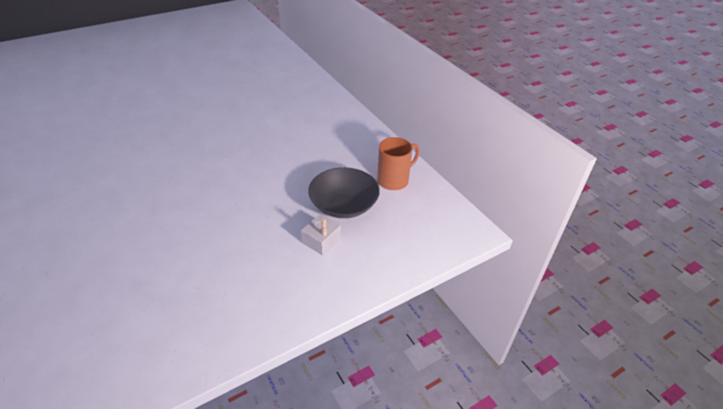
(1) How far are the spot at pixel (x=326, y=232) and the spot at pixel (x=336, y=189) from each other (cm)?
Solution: 18.1
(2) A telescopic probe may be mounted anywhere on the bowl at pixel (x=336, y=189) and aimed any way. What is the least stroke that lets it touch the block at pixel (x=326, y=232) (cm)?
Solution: 0.9
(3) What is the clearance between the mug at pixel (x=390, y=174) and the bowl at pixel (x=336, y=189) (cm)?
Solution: 3.0
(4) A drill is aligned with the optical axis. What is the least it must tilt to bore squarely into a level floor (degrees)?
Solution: 47
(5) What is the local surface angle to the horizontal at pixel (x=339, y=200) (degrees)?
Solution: 0
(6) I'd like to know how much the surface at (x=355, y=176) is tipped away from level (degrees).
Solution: 59
